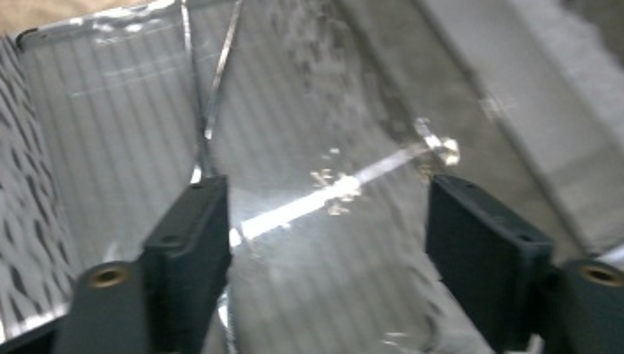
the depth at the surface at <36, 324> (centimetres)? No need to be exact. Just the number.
12
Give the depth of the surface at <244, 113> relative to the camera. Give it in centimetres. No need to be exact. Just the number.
22
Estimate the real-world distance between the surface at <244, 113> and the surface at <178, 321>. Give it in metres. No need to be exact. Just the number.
0.17
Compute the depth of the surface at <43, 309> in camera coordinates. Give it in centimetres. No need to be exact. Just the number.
13
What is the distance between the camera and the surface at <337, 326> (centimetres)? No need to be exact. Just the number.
19
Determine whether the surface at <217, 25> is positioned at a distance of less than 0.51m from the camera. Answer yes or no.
Yes.
